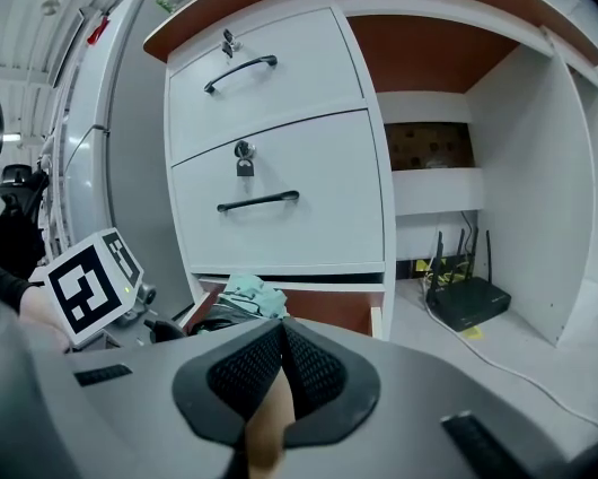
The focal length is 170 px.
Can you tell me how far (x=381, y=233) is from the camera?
185 mm

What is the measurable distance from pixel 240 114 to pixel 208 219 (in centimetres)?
15.6

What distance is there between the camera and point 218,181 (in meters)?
0.21

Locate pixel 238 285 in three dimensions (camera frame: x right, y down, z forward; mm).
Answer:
(-65, 51, 177)

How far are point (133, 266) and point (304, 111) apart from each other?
0.25m

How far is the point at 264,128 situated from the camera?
0.18 metres

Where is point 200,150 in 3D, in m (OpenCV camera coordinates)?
(-0.144, -0.131, 0.209)

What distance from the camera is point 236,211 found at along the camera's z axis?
0.717 ft

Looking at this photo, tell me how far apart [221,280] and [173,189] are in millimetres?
175

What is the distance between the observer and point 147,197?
0.43 metres

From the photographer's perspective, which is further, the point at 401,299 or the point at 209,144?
the point at 401,299

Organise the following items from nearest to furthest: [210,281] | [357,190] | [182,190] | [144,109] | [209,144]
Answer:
[357,190]
[209,144]
[182,190]
[210,281]
[144,109]

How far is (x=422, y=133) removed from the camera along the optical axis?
570mm

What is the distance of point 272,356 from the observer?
0.296 feet

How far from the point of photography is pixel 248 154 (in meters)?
0.19

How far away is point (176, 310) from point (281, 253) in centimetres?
59.5

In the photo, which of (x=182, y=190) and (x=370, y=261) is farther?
(x=182, y=190)

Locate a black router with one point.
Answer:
[469,298]
